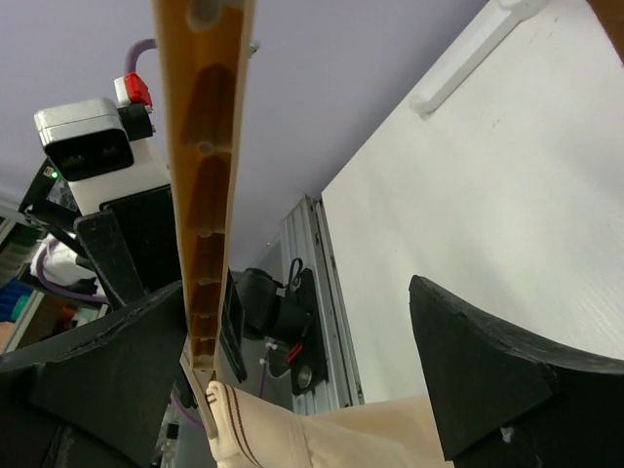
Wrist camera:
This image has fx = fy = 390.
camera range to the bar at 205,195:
8.7 cm.
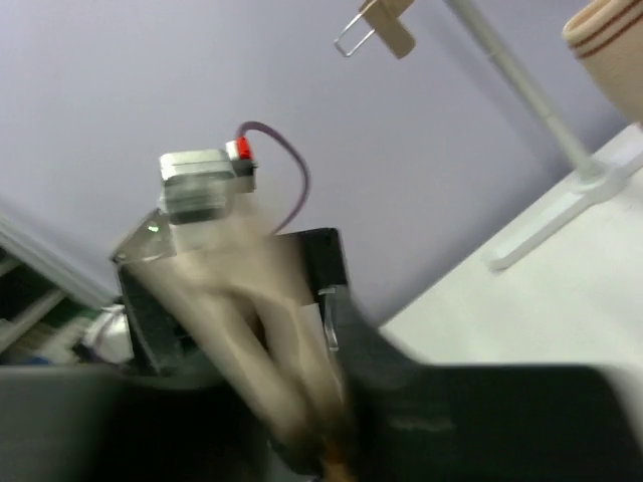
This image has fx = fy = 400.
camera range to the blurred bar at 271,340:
9.2 cm.
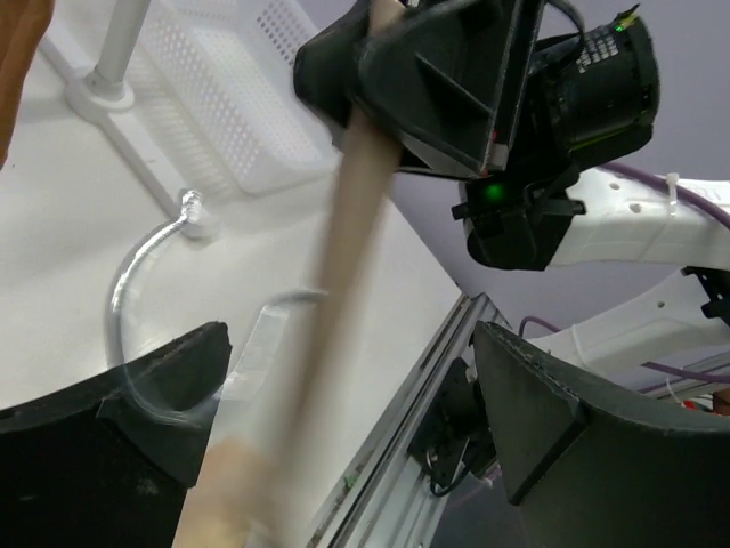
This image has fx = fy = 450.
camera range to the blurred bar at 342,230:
14.7 cm.
